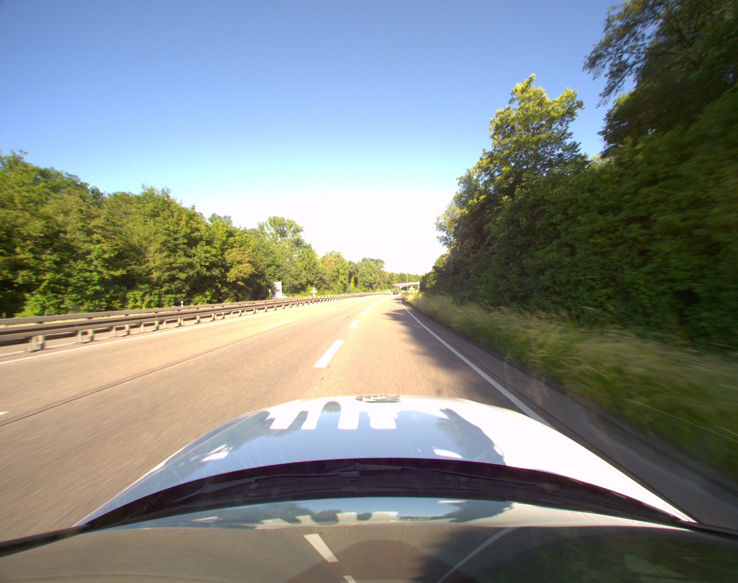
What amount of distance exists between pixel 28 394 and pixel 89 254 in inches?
1233

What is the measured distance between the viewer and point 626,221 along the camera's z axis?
725 centimetres

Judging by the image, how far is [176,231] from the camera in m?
34.7

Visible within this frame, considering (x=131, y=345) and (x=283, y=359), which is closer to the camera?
(x=283, y=359)

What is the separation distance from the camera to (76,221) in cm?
2628

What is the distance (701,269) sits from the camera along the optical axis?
18.5 feet

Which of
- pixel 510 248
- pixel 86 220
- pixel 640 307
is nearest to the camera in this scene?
pixel 640 307

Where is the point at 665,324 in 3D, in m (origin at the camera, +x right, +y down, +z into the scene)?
(6.61, 0.77, 6.26)

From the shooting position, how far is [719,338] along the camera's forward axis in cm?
518

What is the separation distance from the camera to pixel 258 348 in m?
7.70

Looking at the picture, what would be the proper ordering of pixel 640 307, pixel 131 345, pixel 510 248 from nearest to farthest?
pixel 640 307, pixel 131 345, pixel 510 248

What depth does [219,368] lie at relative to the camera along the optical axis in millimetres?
5601

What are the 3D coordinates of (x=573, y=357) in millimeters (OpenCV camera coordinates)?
(2859, 954, 3952)

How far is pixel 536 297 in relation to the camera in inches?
430

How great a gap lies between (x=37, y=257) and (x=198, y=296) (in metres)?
18.1

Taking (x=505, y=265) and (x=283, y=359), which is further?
(x=505, y=265)

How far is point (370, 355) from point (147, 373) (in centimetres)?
452

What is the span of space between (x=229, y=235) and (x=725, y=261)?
55284 mm

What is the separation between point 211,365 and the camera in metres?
5.95

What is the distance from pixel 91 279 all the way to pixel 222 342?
26.2 meters

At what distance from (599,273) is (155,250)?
39.0 metres

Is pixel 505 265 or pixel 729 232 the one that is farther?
pixel 505 265

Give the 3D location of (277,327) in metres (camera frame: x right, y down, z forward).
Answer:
(-4.31, 1.65, 12.27)
